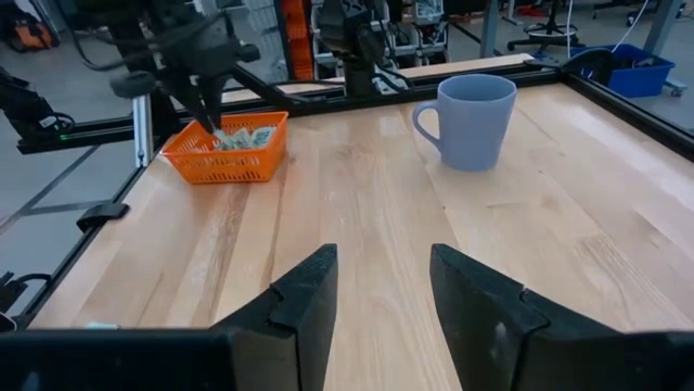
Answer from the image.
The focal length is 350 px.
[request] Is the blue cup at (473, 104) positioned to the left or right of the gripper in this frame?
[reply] right
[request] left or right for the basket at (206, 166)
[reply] left
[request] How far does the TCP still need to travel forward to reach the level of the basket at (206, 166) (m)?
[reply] 0.357
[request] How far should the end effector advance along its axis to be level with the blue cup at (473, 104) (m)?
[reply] 0.297
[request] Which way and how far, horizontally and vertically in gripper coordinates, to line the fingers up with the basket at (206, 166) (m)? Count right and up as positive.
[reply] -0.202, -0.070
